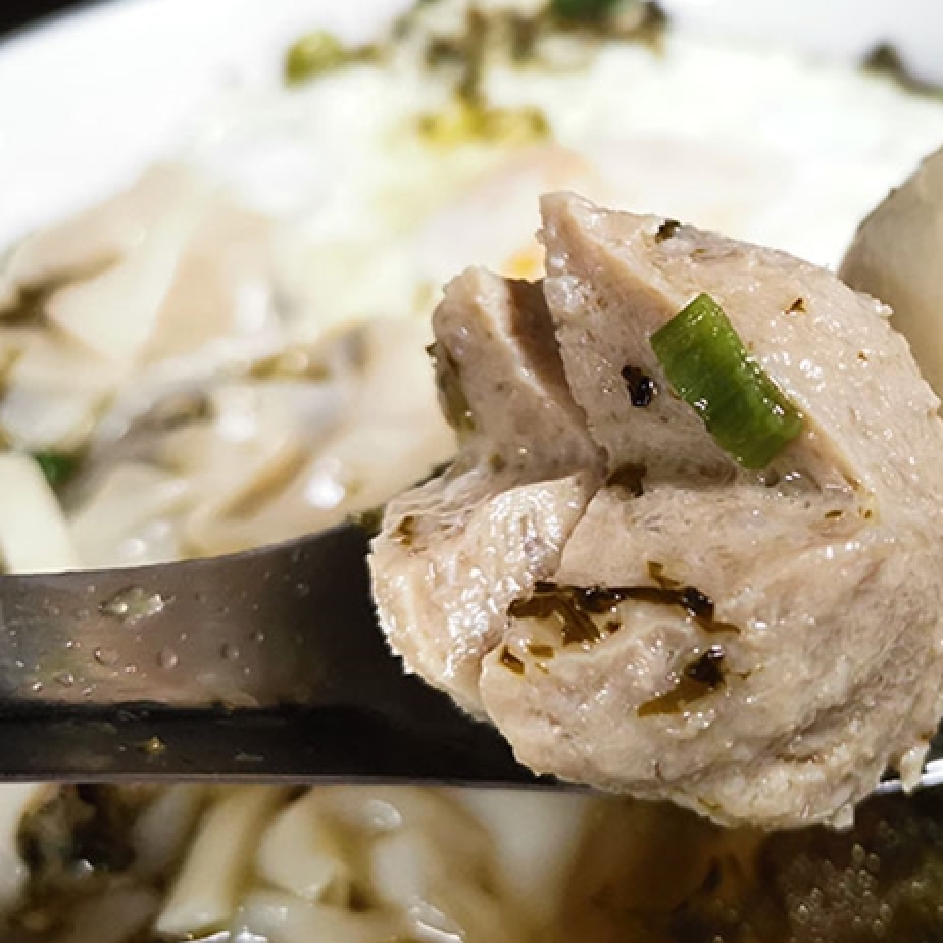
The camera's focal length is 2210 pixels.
From the lens, the chopped green onion near <725, 384> is about 116 mm away.
From the lens, the flat noodle near <217, 862> is about 151 mm away.
From the lens, the cut meatball half is about 117 mm away.
To grasp the cut meatball half, the gripper must open about 30 mm.
In the real scene, the cut meatball half near <680, 531> and the flat noodle near <217, 862> are separated by 54 mm, point to point.
